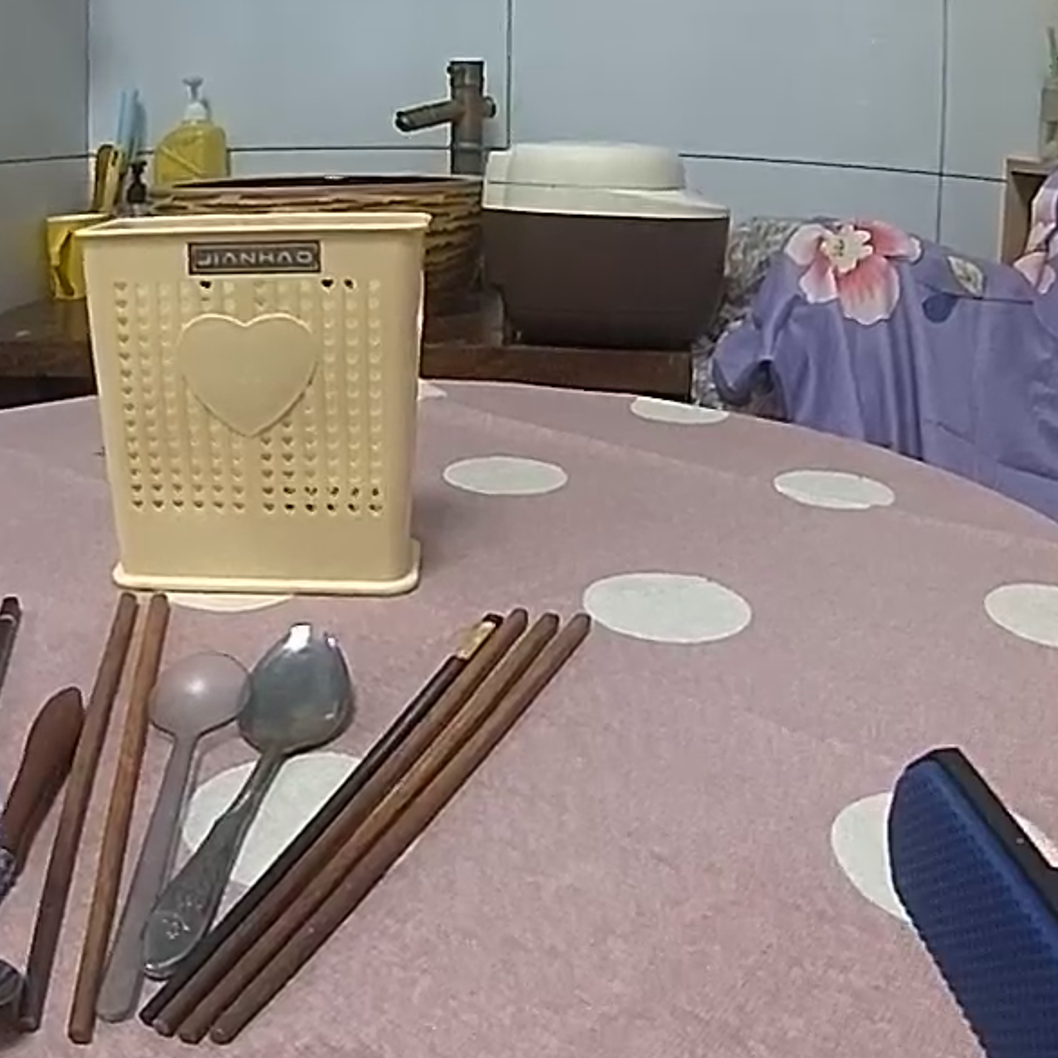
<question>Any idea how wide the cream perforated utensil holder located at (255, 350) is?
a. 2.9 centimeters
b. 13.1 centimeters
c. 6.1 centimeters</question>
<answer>b</answer>
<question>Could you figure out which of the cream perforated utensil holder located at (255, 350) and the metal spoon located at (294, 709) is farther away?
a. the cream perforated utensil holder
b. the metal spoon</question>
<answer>a</answer>
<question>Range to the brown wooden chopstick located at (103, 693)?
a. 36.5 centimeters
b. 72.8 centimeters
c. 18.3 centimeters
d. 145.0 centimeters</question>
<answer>a</answer>
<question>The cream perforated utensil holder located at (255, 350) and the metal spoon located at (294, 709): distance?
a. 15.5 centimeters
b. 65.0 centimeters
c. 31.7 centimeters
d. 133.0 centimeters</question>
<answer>a</answer>
